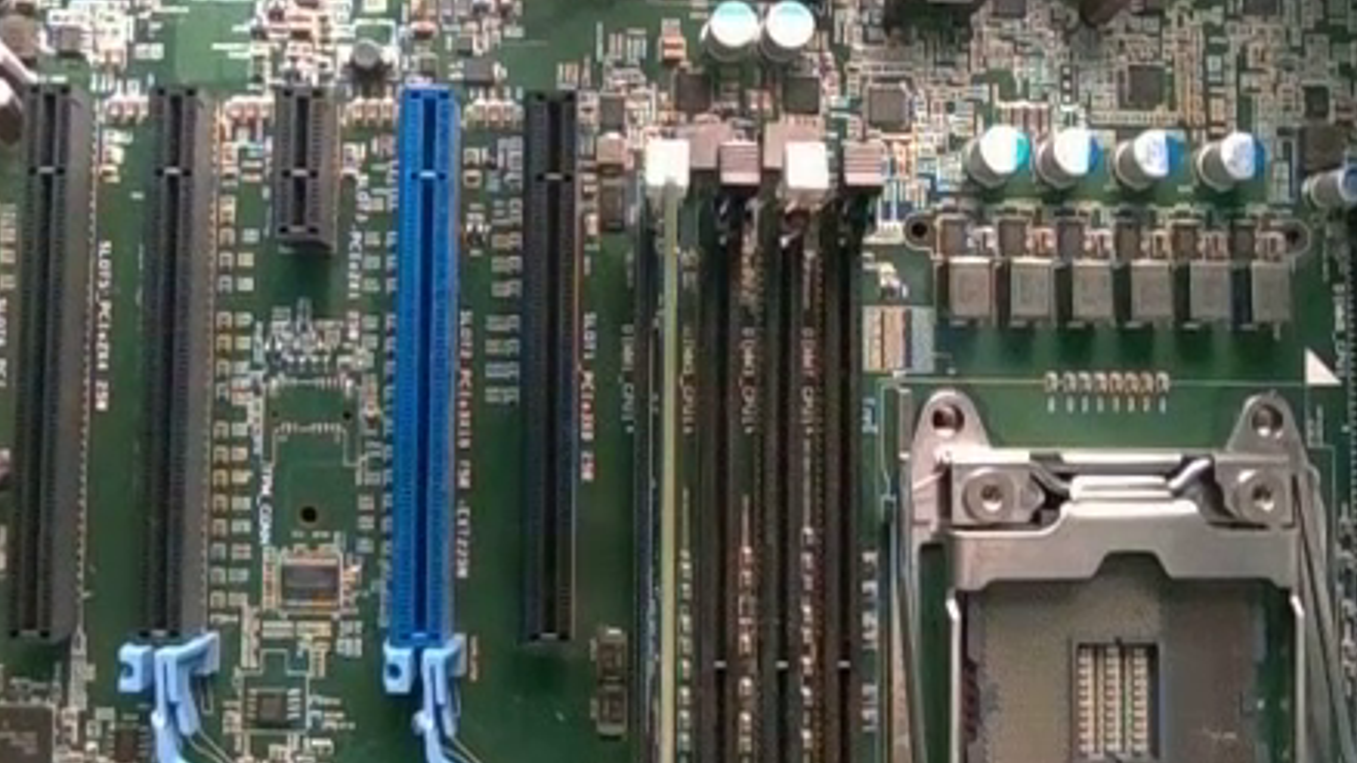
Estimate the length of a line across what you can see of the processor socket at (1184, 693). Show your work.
True size ~ 6.6 cm
Edge pixels: (939, 714), (1318, 682)
Apparent size = sqrt((1318 - 939)**2 + (714 - 682)**2) = 380 px
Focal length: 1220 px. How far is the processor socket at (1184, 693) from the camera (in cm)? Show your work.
Depth = focal length * true size / apparent size = 1220 * 6.6 / 380 = 21.2 cm
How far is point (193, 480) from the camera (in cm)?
19.9
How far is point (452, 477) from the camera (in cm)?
20.4
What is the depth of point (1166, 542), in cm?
20.0
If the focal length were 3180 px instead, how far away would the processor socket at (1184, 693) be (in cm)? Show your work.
Depth = focal length * true size / apparent size = 3180 * 6.6 / 380 = 55.2 cm
